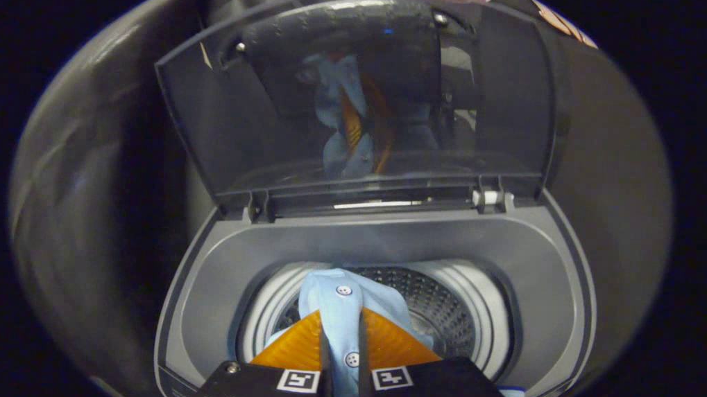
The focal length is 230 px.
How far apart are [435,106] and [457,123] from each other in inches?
1.06

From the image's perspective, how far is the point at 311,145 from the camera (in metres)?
0.21

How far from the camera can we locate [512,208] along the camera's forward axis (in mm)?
182

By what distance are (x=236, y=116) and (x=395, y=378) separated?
246 millimetres

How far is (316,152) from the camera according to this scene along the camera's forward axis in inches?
8.34

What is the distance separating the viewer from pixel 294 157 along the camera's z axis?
21.6 cm

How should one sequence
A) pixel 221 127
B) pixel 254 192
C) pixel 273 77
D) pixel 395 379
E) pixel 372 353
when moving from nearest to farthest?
pixel 395 379
pixel 372 353
pixel 273 77
pixel 221 127
pixel 254 192

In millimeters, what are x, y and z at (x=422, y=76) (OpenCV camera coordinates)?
(57, -116, 155)

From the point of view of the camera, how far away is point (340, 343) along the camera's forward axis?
0.10 m

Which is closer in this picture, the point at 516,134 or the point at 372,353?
the point at 372,353

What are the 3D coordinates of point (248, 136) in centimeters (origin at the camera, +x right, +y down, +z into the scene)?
(-10.3, -7.2, 20.1)

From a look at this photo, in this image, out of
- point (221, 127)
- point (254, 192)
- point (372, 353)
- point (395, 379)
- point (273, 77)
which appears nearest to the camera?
point (395, 379)

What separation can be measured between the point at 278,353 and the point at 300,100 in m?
0.21

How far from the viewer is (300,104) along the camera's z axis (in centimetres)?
18.0

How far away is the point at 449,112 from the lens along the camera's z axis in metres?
0.17

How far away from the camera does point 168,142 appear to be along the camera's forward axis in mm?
266

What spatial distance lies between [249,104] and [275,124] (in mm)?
35

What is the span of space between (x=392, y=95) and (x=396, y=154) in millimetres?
64

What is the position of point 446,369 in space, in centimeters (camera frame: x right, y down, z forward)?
(3.6, 7.2, 5.5)

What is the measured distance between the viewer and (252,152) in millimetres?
213

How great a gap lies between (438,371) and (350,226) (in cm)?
15.5

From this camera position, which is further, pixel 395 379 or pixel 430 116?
pixel 430 116
